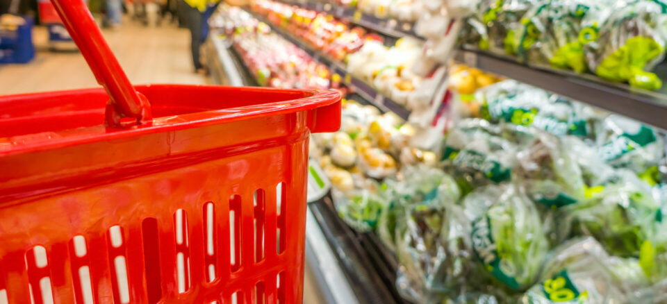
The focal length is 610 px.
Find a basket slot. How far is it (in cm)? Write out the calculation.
Pixel: (182, 250)
Edge pixels: (180, 209), (184, 293)
Apparent span = sqrt((184 - 180)**2 + (293 - 209)**2) = 84 px
Actual span ~ 6.3 cm
Depth = focal length * actual span / apparent span = 610 * 6.3 / 84 = 45.8 cm
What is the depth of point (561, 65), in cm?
60.6
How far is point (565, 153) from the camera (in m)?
0.658
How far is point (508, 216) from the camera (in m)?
0.609
